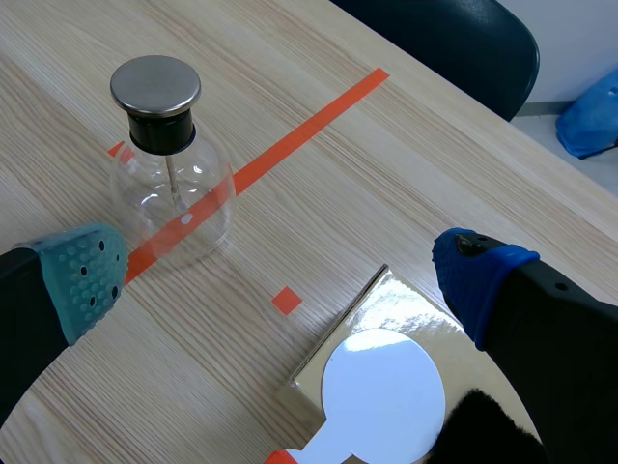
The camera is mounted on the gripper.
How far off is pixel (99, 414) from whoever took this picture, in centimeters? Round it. 26
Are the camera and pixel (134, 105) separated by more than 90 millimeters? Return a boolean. true
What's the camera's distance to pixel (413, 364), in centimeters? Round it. 21
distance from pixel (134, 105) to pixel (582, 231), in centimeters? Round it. 47
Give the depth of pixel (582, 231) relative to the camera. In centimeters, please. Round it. 43
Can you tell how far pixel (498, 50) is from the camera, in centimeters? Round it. 49
